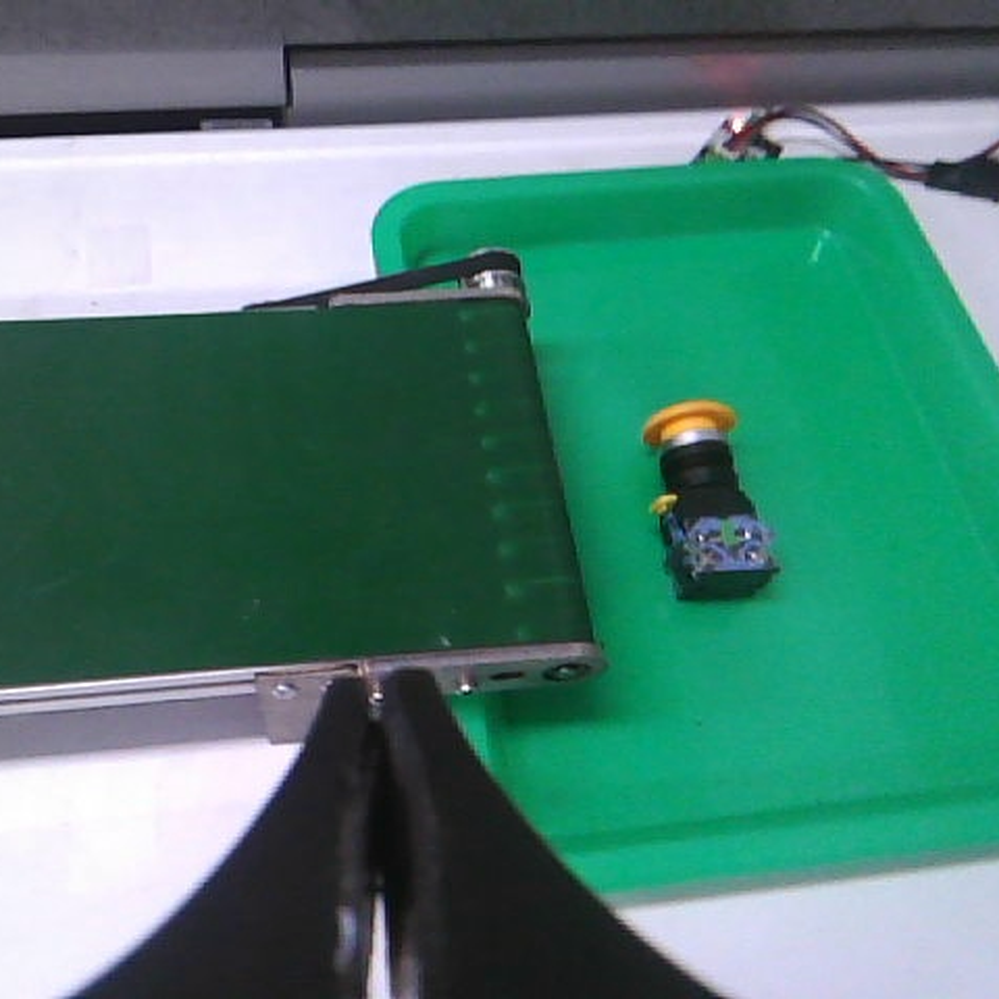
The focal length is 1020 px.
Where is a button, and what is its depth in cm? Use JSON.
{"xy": [702, 502], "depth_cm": 40.5}
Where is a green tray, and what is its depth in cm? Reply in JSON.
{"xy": [885, 710], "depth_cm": 39.1}
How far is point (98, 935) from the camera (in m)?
0.347
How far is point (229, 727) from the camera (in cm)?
38.5
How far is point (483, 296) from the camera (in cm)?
40.8
